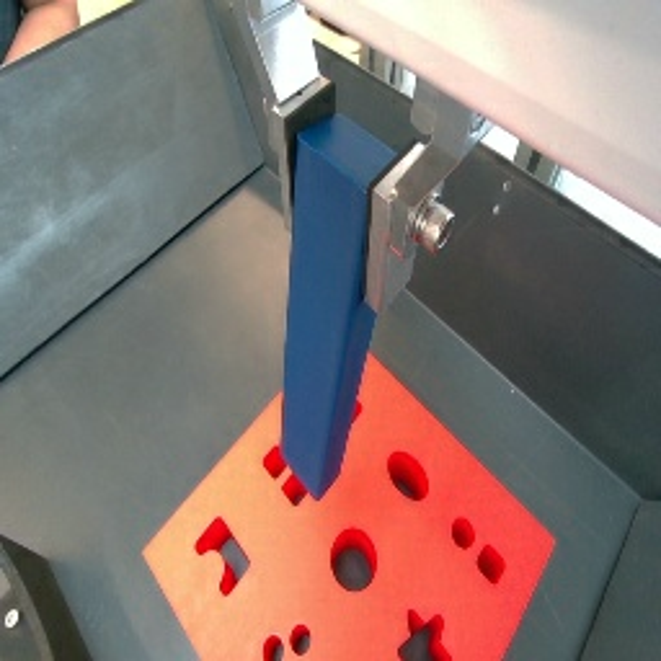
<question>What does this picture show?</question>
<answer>A metal gripper holds a long blue bar above a red board with variously shaped holes, inside a dark grey bin.</answer>
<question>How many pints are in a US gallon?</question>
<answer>Eight pints.</answer>
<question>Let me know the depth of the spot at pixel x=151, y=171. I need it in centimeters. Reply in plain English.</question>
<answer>By my estimate, the spot at pixel x=151, y=171 is 51.0 cm from the camera.</answer>
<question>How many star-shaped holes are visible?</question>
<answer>One.</answer>
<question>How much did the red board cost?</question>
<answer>I can't tell its price from the photo.</answer>
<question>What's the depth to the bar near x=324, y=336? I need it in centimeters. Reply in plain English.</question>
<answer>Looking through the camera, the bar near x=324, y=336 is about 15.4 cm away.</answer>
